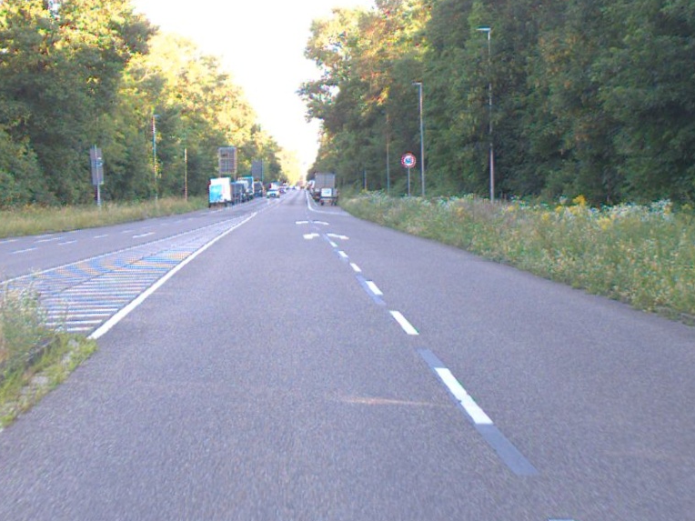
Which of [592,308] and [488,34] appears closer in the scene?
[592,308]

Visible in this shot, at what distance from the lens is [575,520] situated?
6.95 meters

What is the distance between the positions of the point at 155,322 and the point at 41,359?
4294 mm

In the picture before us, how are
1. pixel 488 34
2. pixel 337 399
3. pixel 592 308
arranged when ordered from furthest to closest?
pixel 488 34
pixel 592 308
pixel 337 399

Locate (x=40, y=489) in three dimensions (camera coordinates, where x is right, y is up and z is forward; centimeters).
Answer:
(-157, -112, 757)

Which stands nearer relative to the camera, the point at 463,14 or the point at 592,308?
the point at 592,308

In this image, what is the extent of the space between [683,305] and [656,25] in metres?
20.9

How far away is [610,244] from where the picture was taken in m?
23.8

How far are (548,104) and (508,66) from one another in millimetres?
10234

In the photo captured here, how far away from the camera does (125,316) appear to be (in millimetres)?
17537

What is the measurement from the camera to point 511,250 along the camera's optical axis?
3162cm

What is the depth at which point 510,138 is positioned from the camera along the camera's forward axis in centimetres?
6758

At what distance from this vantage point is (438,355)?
1376 centimetres

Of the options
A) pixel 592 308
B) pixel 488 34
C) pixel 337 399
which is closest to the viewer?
pixel 337 399

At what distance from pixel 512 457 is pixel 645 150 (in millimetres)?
32592

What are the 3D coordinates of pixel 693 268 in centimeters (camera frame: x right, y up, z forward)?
(445, -9, 1901)

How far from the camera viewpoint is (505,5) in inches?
3014

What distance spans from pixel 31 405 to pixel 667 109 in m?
29.4

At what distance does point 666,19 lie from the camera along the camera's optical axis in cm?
3848

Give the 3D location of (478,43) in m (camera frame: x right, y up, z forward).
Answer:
(6.39, 10.08, 71.04)

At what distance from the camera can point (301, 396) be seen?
10914 millimetres

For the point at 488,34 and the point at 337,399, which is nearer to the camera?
the point at 337,399

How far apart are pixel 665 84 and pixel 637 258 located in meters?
16.2
